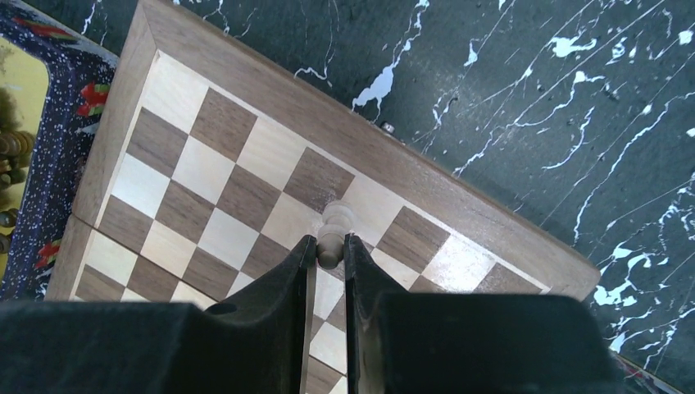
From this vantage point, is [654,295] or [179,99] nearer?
[179,99]

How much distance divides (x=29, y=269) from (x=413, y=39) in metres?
0.272

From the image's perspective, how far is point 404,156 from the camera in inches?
7.33

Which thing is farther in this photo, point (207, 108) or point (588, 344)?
point (207, 108)

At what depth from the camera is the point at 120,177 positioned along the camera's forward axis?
21.1 cm

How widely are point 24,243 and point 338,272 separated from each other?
0.185 meters

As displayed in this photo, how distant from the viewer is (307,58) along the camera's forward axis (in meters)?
0.202

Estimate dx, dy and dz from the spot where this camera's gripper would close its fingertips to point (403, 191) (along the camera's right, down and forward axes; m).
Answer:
(0.038, -0.022, 0.042)

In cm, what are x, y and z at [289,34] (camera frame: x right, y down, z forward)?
(-3.3, -9.3, 20.0)

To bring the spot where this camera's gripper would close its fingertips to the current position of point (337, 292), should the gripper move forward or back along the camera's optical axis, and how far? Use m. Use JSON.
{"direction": "forward", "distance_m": 0.065}

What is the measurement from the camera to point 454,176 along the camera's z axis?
190mm

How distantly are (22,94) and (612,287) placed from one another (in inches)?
15.44

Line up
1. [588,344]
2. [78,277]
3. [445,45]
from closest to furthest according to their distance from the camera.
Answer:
1. [588,344]
2. [445,45]
3. [78,277]

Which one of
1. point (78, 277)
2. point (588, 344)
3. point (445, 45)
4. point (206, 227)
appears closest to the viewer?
point (588, 344)

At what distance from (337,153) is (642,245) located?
0.614 feet

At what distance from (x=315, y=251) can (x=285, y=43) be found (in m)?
0.127

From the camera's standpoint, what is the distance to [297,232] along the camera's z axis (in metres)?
0.207

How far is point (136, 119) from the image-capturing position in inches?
7.86

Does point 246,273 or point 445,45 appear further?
point 246,273

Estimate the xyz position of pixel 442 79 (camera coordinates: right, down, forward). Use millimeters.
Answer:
(52, -67, 196)

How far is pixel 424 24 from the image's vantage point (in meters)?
0.189

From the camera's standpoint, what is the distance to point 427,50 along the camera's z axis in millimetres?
193

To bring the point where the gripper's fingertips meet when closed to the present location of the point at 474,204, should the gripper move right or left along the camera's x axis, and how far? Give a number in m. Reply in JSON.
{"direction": "right", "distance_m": 0.075}

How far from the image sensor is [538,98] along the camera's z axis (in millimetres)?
192

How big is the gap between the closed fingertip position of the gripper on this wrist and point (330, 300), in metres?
0.080

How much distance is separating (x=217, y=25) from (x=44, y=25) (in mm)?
93

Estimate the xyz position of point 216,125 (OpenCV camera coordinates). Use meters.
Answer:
(-0.072, -0.041, 0.195)
